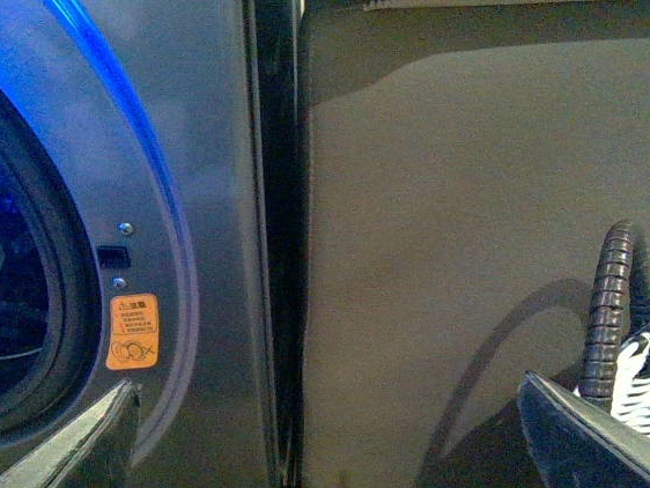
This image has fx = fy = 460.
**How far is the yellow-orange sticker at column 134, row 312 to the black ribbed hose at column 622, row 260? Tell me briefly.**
Around 10.1 inches, point to point.

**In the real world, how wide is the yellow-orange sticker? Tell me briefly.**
My estimate is 1.2 inches.

